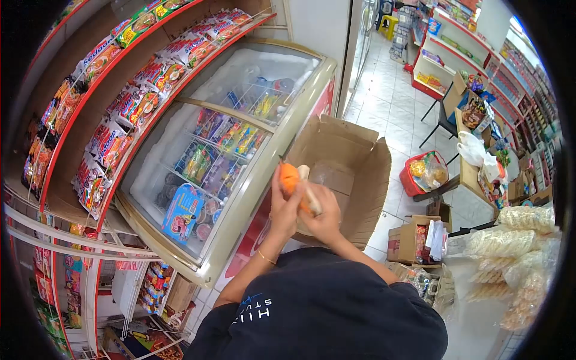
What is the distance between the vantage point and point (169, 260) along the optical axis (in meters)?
0.51

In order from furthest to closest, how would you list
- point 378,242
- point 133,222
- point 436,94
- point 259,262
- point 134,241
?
point 436,94, point 378,242, point 134,241, point 133,222, point 259,262

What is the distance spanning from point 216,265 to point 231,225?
143 mm

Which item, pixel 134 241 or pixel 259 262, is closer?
pixel 259 262

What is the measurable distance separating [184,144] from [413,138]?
190.9cm

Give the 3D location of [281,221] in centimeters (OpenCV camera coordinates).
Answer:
(-0.7, 6.7, 33.0)

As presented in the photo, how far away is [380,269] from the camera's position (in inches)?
13.41

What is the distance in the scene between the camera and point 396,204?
130.3 centimetres

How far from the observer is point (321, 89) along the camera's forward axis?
808 millimetres

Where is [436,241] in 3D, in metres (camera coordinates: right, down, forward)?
(0.880, 0.335, 0.770)

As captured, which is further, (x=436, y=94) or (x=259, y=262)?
(x=436, y=94)

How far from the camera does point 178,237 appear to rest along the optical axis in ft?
1.73

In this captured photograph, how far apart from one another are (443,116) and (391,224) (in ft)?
3.57

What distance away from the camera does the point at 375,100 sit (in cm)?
168.0

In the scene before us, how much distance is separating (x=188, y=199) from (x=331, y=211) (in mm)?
471

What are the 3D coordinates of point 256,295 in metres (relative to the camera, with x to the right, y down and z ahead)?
(-0.043, 0.161, 0.230)

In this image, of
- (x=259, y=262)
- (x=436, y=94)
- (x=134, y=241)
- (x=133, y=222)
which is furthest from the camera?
(x=436, y=94)

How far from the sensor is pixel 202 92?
82.7 cm

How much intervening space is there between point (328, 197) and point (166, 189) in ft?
2.79

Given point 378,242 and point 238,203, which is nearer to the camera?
point 238,203

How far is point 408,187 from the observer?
3.964 feet

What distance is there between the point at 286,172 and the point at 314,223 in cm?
11.5

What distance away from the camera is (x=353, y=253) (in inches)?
14.14
